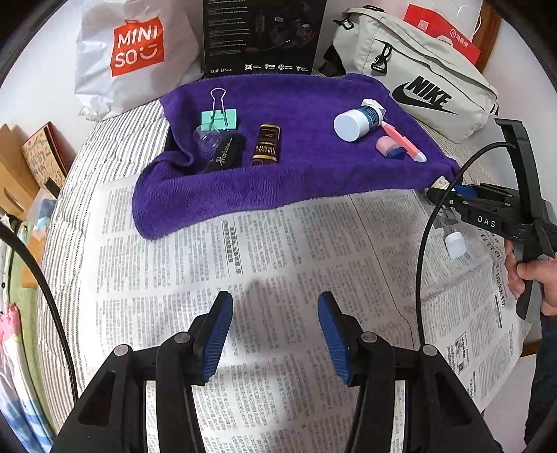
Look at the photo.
Operator: How far off is the spot at pixel (338, 344) from whoever took this picture in metres? Just the number.
Robot: 0.076
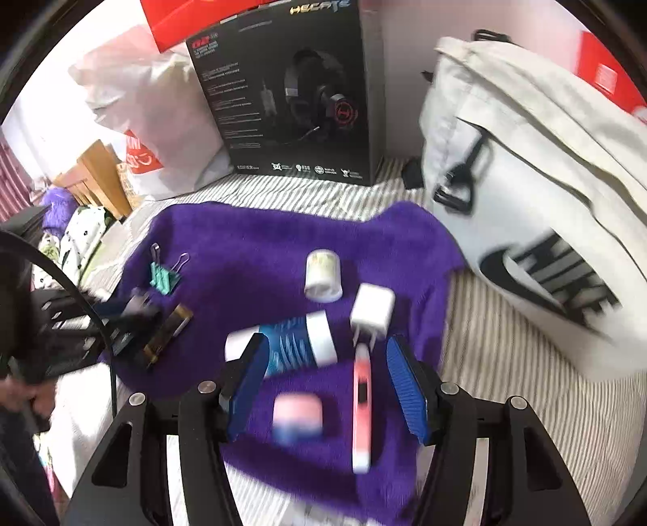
Operator: How far off is the spot at pixel (227, 156) from whoever took this picture in metres? Just the number.
Robot: 0.331
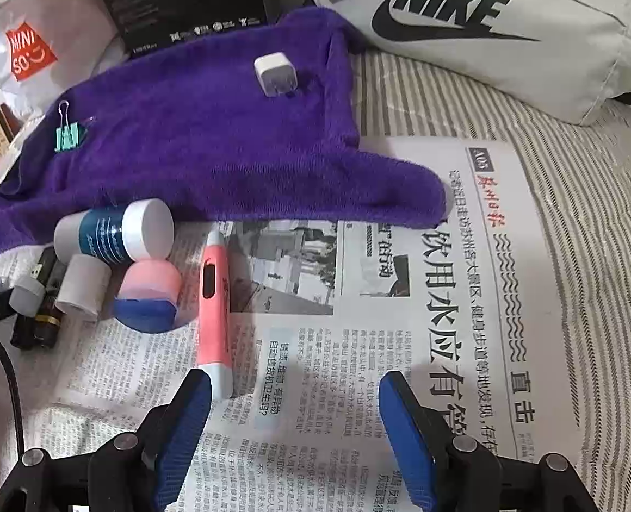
Operator: How far off is the spot at pixel (190, 324) from whoever took this picture in metres? Just the number.
Robot: 0.159
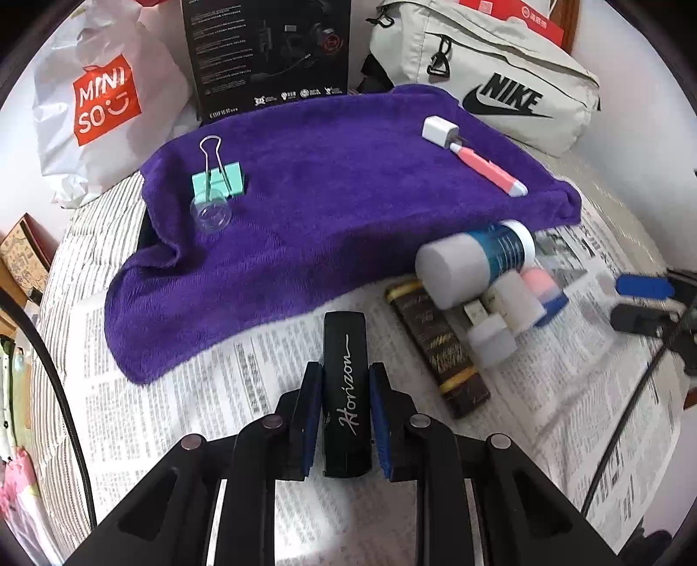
Operator: How far off is the spot at pixel (295, 348) from whoever took this picture in metres? Just the number.
Robot: 0.135
